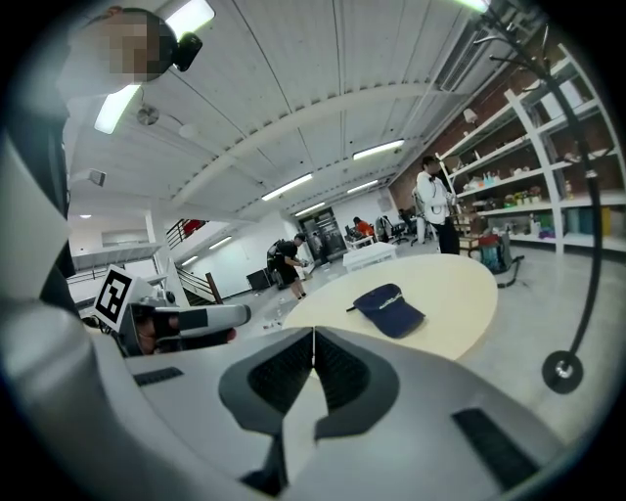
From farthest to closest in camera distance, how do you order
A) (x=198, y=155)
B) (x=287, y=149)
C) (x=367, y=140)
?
1. (x=367, y=140)
2. (x=287, y=149)
3. (x=198, y=155)

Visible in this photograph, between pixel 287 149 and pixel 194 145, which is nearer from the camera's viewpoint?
pixel 194 145

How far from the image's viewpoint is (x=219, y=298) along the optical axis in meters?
4.568

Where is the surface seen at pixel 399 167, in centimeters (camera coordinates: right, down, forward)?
(310.7, -306.7, 445.3)

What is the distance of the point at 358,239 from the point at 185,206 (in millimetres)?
4342

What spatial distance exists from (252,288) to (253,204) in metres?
2.863

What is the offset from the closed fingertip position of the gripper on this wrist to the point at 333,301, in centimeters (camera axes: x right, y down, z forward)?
(11.4, 21.2, 66.4)

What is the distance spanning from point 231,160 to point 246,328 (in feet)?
10.054

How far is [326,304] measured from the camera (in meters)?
0.764

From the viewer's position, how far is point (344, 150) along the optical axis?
119.90 inches

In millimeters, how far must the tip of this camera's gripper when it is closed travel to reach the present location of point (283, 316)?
2917

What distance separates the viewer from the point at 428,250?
9.911ft

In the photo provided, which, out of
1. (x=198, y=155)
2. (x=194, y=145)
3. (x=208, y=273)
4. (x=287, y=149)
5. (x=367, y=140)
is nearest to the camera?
(x=194, y=145)

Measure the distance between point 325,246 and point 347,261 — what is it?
362.2 cm

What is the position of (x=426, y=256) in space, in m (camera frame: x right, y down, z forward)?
(0.734, 0.026, 0.817)

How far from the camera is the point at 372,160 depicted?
386.9 centimetres

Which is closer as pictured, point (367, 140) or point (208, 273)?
point (367, 140)

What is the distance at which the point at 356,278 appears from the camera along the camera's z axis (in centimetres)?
101.2

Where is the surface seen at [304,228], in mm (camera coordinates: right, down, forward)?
(-309, -875, 5244)

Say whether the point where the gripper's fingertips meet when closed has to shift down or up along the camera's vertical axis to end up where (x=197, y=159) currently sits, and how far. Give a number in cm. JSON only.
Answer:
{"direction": "up", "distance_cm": 145.1}

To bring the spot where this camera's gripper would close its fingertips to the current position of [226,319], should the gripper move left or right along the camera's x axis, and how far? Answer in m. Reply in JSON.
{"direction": "left", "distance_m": 0.095}

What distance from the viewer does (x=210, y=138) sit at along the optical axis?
1.443m

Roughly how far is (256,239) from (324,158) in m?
3.232

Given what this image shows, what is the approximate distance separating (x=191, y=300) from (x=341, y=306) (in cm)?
597.1

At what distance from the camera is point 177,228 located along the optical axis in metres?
4.499

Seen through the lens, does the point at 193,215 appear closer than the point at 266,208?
Yes

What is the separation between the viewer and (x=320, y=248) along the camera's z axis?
5.247 metres
